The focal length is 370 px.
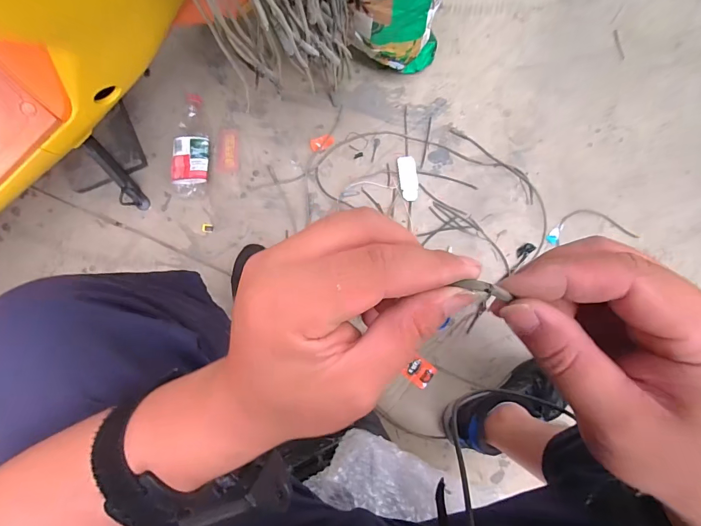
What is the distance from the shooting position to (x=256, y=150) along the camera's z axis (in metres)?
0.784

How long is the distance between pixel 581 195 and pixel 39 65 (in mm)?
950

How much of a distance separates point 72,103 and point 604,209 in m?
0.974

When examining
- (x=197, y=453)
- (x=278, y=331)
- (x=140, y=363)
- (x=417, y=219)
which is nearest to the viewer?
(x=278, y=331)

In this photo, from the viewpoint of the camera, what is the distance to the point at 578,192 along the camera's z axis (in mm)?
769

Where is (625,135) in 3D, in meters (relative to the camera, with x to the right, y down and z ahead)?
(0.571, -0.265, 0.768)

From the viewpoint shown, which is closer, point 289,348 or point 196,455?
point 289,348

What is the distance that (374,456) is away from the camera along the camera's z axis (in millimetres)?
527

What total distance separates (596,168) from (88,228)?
107.2 cm

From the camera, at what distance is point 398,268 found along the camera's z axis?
0.131 metres

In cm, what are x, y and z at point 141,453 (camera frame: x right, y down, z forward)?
(-9.9, 9.0, 17.5)

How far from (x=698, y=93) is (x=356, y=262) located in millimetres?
1031

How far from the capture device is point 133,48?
0.529 metres

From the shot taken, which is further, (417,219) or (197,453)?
(417,219)

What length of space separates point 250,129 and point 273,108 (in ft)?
0.217

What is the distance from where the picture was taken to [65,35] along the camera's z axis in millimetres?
447

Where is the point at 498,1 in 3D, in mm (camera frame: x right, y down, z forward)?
(320, -564, 796)

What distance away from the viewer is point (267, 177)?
78.6cm

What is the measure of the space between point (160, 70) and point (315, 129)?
1.175 feet

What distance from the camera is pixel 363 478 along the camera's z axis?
51.0 cm

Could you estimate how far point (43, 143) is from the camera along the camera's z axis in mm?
565

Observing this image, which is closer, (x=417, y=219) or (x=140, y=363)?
(x=140, y=363)

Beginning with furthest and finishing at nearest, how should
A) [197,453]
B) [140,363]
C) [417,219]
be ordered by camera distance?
[417,219], [140,363], [197,453]
